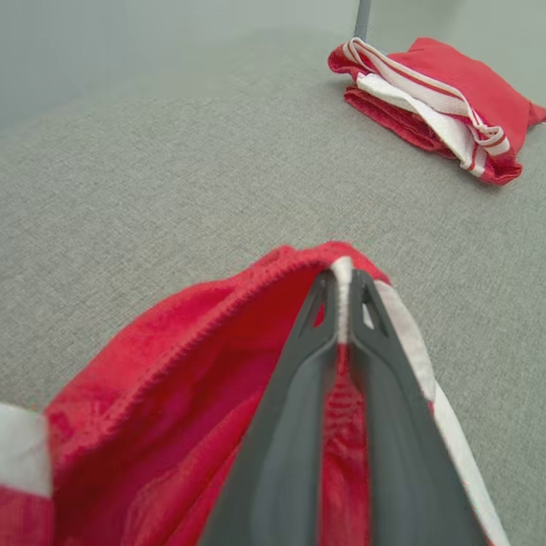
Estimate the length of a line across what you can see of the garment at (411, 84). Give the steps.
Real size ≈ 18.1 cm
Edges: (338, 46), (522, 143)
Apparent size = √((522 - 338)² + (143 - 46)²) = 208 px
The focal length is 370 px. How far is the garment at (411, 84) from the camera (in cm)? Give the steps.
Depth = focal length · real size / apparent size = 370 · 18.1 / 208 = 32.2 cm
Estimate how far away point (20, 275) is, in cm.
18.3
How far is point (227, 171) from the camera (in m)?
0.25
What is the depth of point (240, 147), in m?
0.27
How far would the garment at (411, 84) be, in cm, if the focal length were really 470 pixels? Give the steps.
Depth = focal length · real size / apparent size = 470 · 18.1 / 208 = 40.9 cm
